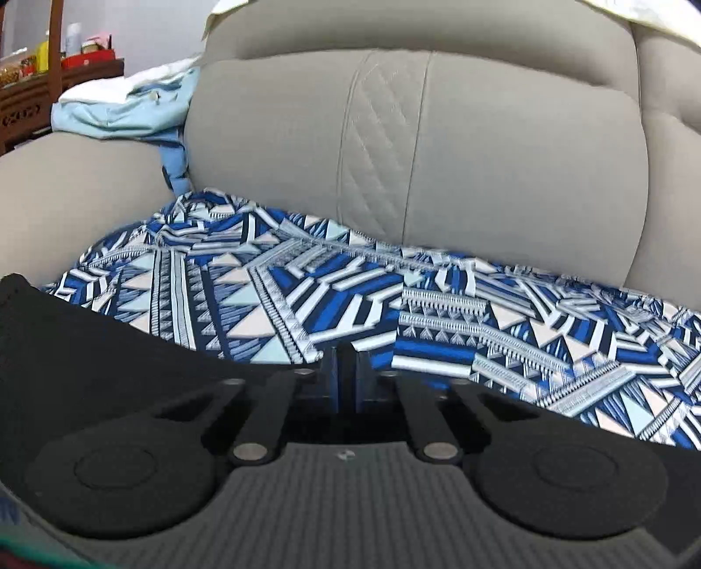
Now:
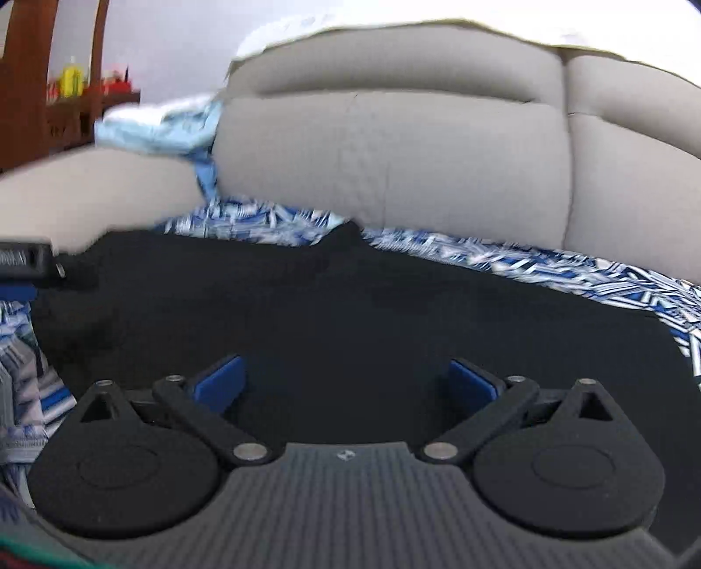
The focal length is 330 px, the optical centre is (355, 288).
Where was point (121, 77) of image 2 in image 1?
[103, 45]
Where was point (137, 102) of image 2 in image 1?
[119, 73]
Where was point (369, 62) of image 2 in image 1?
[387, 13]
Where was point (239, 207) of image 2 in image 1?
[211, 207]
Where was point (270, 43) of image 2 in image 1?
out of view
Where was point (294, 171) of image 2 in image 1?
[281, 159]
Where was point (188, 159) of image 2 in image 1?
[153, 143]
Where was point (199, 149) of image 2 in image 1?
[166, 129]
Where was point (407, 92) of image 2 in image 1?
[439, 55]
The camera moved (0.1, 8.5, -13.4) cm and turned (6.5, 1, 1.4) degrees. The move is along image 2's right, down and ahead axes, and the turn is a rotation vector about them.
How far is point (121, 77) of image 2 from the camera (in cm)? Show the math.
Same point in image 1: (103, 45)
Lens distortion: too large to triangulate
Estimated depth ≈ 104.1 cm
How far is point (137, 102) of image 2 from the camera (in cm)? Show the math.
Same point in image 1: (119, 73)
Lens distortion: too large to triangulate
Estimated depth ≈ 108.8 cm
